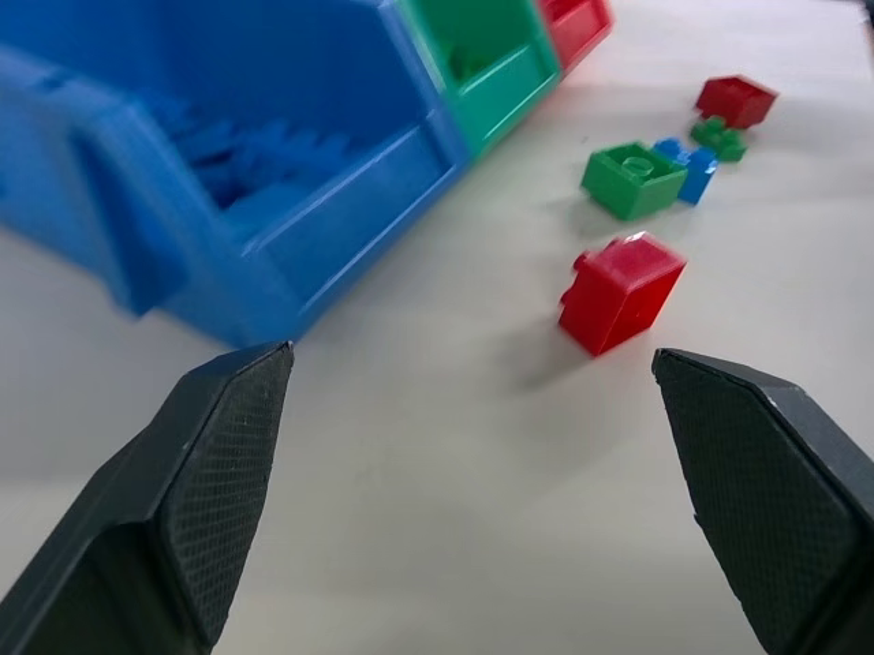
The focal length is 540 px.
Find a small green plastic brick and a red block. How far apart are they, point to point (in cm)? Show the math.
Small green plastic brick: at (630, 178), depth ≈ 24.5 cm
Red block: at (615, 300), depth ≈ 17.4 cm
Gap across the image ≈ 6.7 cm
Depth gap = 24.5 - 17.4 = 7.1 cm
Straight-line distance = sqrt(gap across the image^2 + depth gap^2) = sqrt(6.7^2 + 7.1^2) = 9.8 cm
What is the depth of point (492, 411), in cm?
16.9
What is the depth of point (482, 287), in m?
0.210
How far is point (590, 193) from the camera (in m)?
0.268
